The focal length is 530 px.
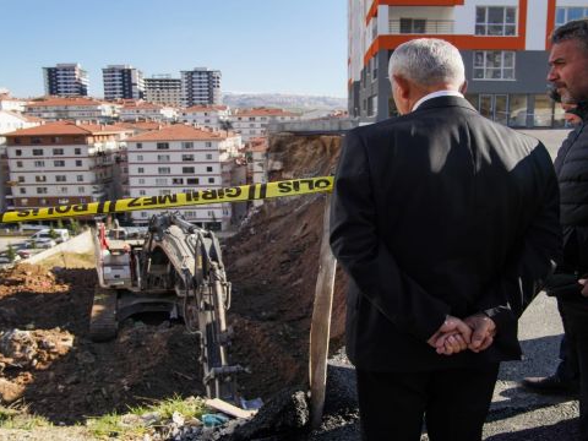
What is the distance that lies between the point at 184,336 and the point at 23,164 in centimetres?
5679

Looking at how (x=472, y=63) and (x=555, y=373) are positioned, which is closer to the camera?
(x=555, y=373)

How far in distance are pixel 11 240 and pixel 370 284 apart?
169ft

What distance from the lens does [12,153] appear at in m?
62.0

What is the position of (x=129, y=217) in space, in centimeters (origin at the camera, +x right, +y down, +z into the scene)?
(-1833, -34, 5986)

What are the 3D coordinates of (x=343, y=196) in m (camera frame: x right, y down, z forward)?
(0.16, -0.08, 1.74)

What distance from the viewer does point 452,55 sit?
181 centimetres

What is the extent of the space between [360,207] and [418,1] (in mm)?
26651

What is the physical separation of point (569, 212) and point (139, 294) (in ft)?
51.5

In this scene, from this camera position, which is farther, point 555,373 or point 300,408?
point 555,373

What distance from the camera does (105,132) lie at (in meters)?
66.8

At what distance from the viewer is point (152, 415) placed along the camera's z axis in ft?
13.1

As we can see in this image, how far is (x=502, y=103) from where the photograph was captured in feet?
89.1

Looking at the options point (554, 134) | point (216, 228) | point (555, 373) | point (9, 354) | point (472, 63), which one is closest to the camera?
point (555, 373)

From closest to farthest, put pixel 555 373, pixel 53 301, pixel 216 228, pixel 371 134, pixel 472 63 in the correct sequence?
pixel 371 134 → pixel 555 373 → pixel 53 301 → pixel 472 63 → pixel 216 228

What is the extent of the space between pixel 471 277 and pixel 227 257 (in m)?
24.1

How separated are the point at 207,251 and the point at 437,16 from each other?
72.2 ft

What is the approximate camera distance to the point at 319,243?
66.9ft

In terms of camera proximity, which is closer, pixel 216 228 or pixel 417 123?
pixel 417 123

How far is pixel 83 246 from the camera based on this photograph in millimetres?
37365

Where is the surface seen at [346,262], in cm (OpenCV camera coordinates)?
(17, 14, 173)

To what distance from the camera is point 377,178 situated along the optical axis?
5.63 feet

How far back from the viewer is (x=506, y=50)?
26.5m
